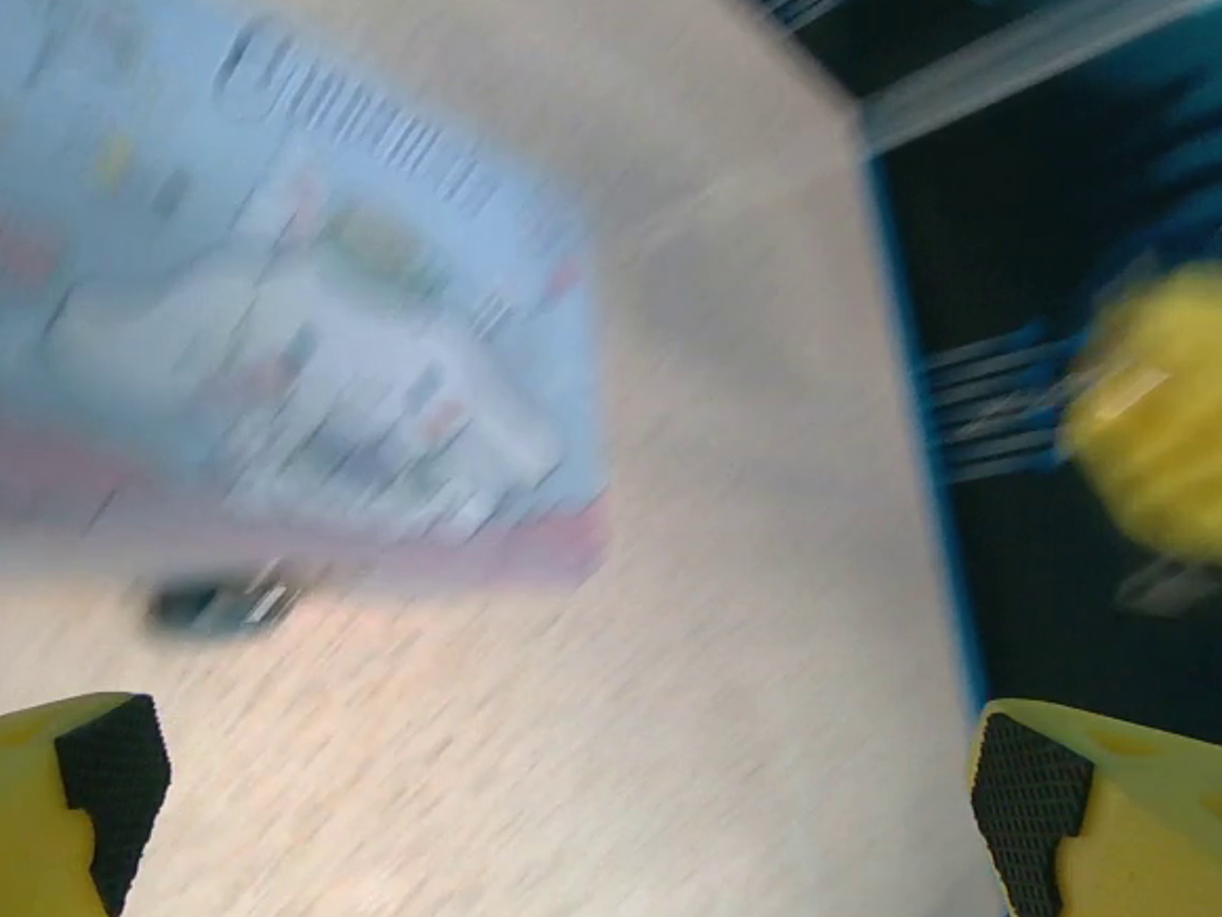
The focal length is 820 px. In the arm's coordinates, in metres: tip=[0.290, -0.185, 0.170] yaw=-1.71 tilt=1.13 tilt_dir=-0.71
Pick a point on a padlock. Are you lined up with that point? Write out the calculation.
Padlock: pixel (223, 604)
Where the gripper would land if lowered straight down: (60, 750)
Offset right in the image ≈ 0.024 m
Offset up in the image ≈ 0.036 m
Image right, in the arm's axes = (cos(yaw), sin(yaw)) = (cos(-1.71), sin(-1.71)) = (-0.139, -0.990)
Image up, in the arm's axes = (-sin(yaw), cos(yaw)) = (0.990, -0.139)
Move = offset right * image right + offset up * image up = 0.024 * (-0.139, -0.990) + 0.036 * (0.990, -0.139) = (0.032, -0.029) m
New position = tip + move = (0.290, -0.185) + (0.032, -0.029) = (0.322, -0.214) m
Length of the move = sqrt(0.032^2 + (-0.029)^2) = 0.043 m
Lined up (within 0.02 m)? 0.043 >= 0.02, so no
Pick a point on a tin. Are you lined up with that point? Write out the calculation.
Tin: pixel (257, 337)
Where the gripper would land if lowered straight down: (60, 750)
Offset right in the image ≈ -0.004 m
Offset up in the image ≈ 0.080 m
Image right, in the arm's axes = (cos(yaw), sin(yaw)) = (cos(-1.71), sin(-1.71)) = (-0.139, -0.990)
Image up, in the arm's axes = (-sin(yaw), cos(yaw)) = (0.990, -0.139)
Move = offset right * image right + offset up * image up = -0.004 * (-0.139, -0.990) + 0.080 * (0.990, -0.139) = (0.080, -0.007) m
New position = tip + move = (0.290, -0.185) + (0.080, -0.007) = (0.370, -0.192) m
Length of the move = sqrt(0.080^2 + (-0.007)^2) = 0.080 m
Lined up (within 0.02 m)? 0.080 >= 0.02, so no
